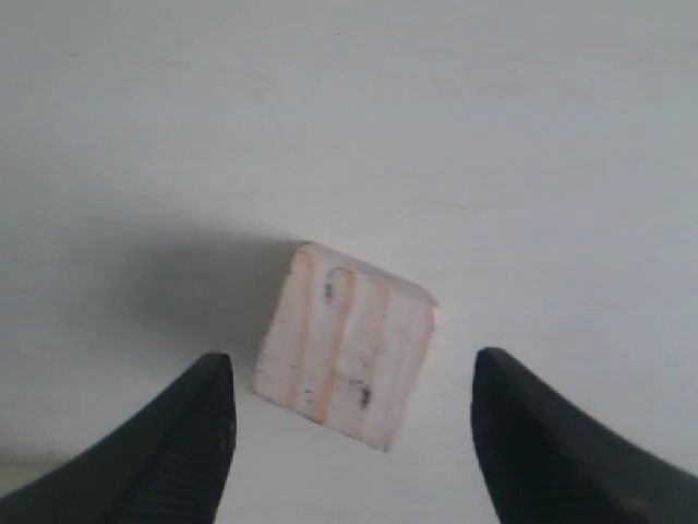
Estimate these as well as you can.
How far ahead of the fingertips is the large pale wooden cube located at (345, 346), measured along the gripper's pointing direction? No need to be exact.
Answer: Only counting the approach direction, the large pale wooden cube located at (345, 346) is forward of the fingertip plane by 5 centimetres.
